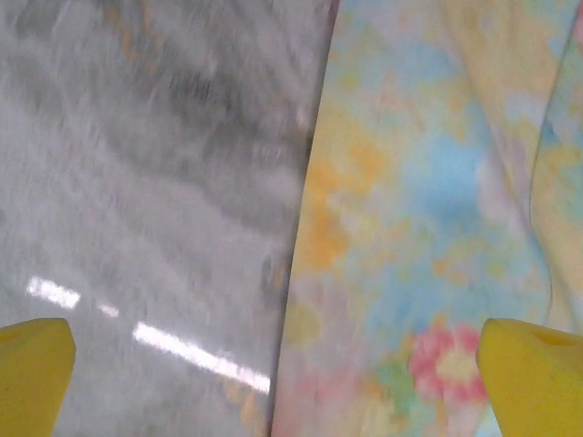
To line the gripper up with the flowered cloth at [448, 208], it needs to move 3.2 inches to the right.
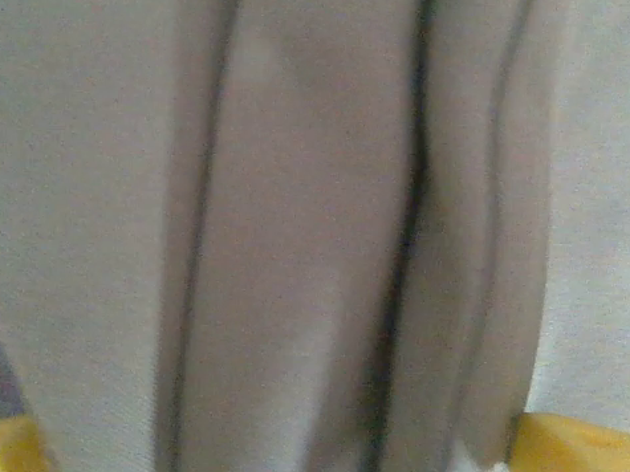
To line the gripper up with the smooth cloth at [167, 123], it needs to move 0.7 inches to the left.
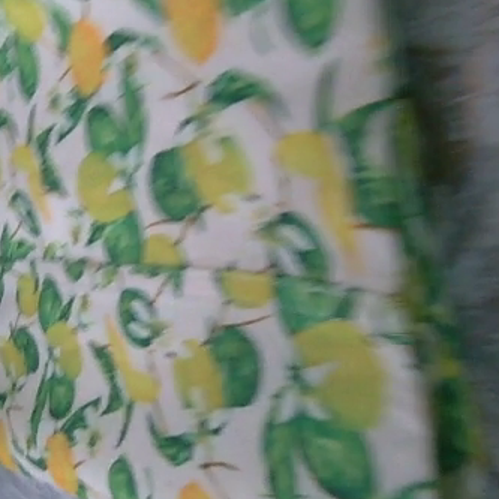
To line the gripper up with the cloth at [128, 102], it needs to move 1.4 inches to the left.
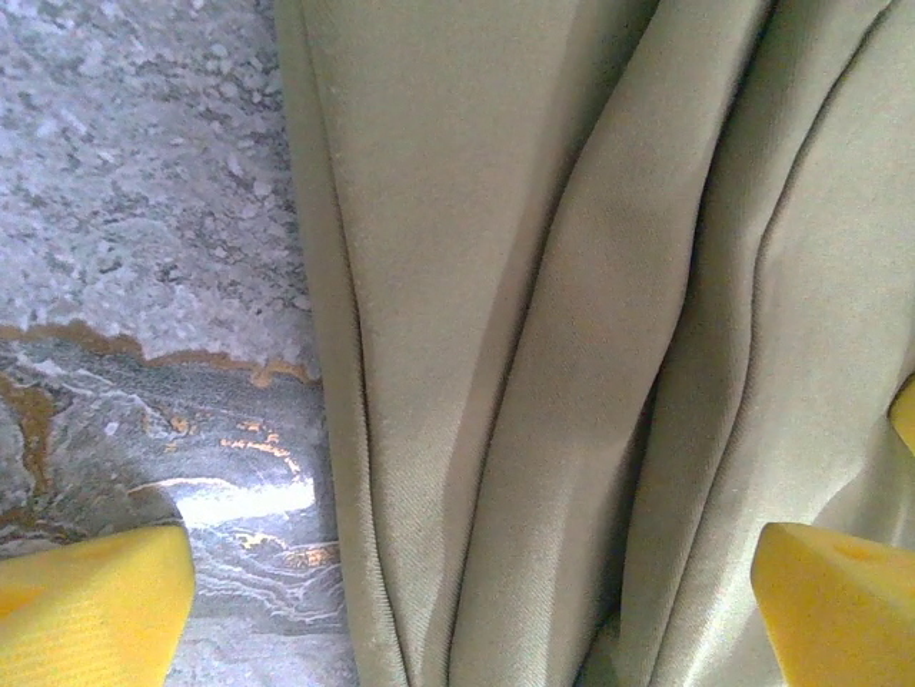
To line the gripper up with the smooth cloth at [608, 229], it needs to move 0.9 inches to the right.
